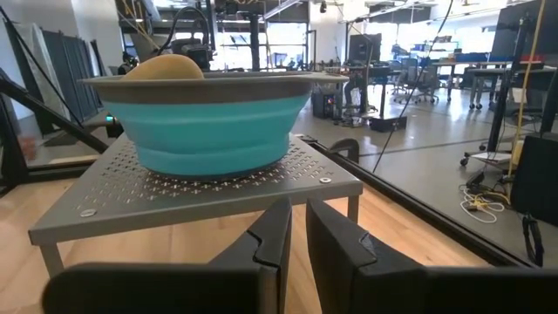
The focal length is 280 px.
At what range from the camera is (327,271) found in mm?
79

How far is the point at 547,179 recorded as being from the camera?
1841 mm

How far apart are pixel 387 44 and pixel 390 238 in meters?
5.393

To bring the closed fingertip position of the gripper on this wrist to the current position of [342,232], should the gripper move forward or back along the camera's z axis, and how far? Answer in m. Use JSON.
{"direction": "back", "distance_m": 0.035}

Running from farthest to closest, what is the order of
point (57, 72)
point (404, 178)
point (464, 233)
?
1. point (57, 72)
2. point (404, 178)
3. point (464, 233)

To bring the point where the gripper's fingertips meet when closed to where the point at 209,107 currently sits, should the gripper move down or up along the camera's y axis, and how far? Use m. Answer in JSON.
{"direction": "up", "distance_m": 0.051}

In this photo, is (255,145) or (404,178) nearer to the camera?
(255,145)

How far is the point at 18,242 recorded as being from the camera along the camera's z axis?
0.418 meters

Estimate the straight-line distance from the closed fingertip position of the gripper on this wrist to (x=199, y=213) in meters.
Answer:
0.103

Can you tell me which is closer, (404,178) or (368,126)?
(404,178)

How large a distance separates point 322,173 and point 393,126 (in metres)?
4.460

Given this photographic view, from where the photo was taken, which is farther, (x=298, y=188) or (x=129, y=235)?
(x=129, y=235)

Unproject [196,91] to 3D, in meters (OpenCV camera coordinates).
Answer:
(-0.049, -0.041, 0.172)

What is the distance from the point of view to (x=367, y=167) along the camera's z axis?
303.6 cm

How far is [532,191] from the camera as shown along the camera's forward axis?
193.2 cm

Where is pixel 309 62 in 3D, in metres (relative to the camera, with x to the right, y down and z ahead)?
(0.608, -1.775, 5.211)

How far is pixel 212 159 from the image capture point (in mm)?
205

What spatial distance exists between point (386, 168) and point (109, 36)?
17.829 feet

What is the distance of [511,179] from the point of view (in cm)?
216.9

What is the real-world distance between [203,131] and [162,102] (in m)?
0.031

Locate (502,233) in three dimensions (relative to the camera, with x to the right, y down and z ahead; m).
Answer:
(1.450, 0.481, 1.797)

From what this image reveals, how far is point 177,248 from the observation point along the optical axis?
1.297ft

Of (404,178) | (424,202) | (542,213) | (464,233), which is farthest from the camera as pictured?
(404,178)

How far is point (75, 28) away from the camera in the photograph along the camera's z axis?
500.8cm

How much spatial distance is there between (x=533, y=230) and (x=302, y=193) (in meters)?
1.998

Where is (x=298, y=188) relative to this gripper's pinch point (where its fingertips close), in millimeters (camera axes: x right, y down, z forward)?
(5, 4, 97)

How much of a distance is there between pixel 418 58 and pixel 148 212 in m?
5.649
